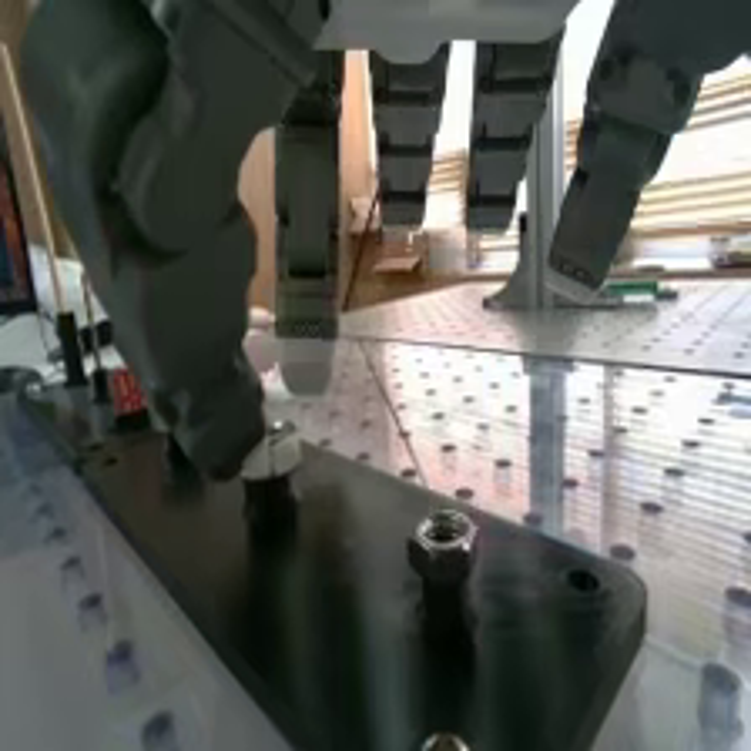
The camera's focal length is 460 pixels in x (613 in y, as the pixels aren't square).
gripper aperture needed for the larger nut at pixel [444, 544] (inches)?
0.5 inches
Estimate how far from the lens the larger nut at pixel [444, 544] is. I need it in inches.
3.5 inches
